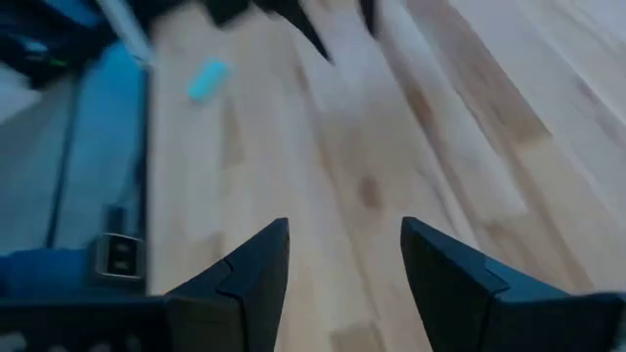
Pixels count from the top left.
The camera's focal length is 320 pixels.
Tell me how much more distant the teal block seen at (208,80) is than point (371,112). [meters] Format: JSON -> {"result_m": 0.095}
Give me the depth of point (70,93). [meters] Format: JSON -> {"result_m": 0.595}
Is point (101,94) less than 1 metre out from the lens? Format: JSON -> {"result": true}
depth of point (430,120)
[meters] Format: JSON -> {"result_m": 0.291}
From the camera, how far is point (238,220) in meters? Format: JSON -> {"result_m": 0.321}
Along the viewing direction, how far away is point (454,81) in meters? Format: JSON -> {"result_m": 0.299}
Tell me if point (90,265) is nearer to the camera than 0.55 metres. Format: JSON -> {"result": true}
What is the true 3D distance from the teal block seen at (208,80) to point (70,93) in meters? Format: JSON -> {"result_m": 0.378}
